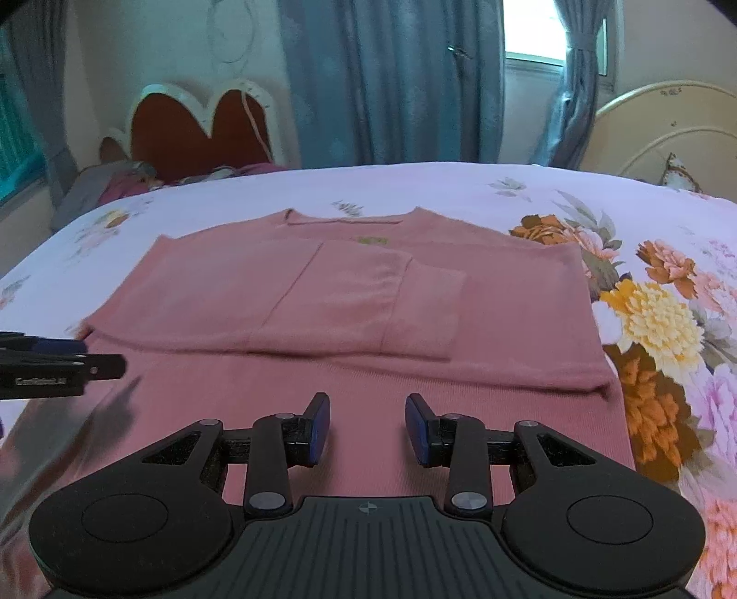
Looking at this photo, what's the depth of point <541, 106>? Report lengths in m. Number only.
1.032
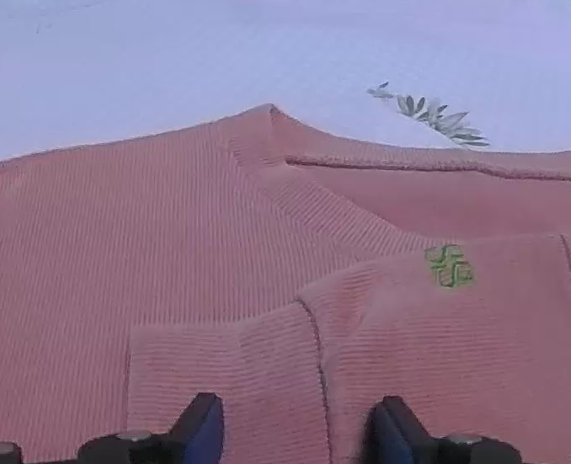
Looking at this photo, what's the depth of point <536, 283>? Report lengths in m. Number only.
0.196
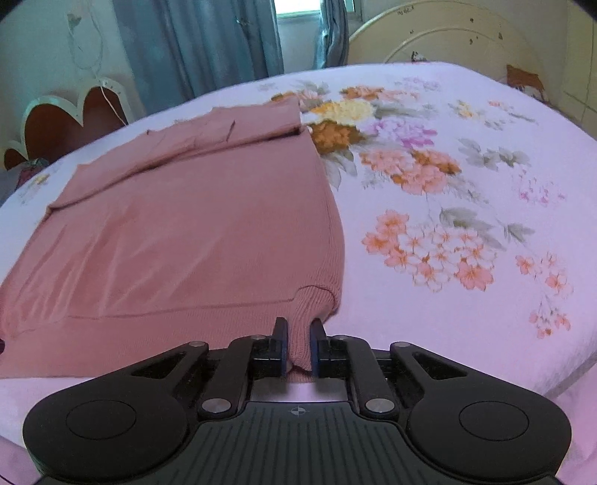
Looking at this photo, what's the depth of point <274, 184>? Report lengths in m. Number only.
0.287
